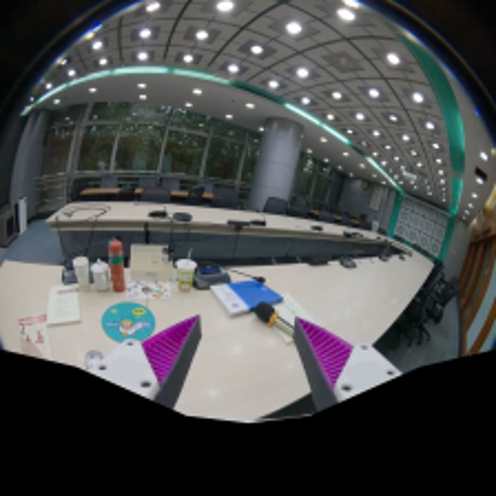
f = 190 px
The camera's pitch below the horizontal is 20°.
